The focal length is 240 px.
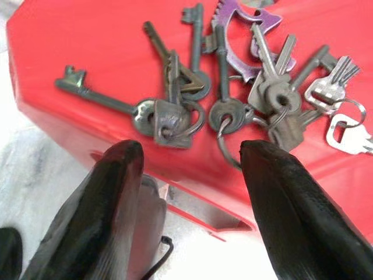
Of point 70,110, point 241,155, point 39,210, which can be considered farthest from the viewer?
point 39,210

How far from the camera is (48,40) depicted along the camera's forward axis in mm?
139

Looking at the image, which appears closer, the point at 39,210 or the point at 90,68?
the point at 90,68

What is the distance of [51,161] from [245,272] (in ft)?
1.636

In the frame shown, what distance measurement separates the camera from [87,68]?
135 millimetres

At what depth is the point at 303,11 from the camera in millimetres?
149

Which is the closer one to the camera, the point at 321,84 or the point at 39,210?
the point at 321,84

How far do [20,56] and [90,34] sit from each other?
0.043m

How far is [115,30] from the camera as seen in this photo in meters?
0.141

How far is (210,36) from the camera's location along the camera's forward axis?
13.9 centimetres

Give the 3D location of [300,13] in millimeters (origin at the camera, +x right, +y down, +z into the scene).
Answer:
(73, -80, 148)

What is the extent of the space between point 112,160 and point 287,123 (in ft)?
0.291

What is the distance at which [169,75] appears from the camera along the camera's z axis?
0.128 meters

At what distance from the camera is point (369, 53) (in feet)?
0.463

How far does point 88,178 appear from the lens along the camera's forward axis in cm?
6.9

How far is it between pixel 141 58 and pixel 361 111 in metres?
0.128

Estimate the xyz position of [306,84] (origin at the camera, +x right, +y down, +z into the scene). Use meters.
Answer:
(0.071, -0.032, 0.137)

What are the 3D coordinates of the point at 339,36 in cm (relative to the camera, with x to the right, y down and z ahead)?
(9.6, -6.4, 14.4)

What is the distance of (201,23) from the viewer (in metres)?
0.144

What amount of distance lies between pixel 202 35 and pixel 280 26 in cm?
4.8

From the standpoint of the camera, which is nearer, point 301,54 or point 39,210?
point 301,54

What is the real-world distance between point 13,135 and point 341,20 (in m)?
0.658

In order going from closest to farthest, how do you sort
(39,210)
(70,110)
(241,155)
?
(241,155), (70,110), (39,210)
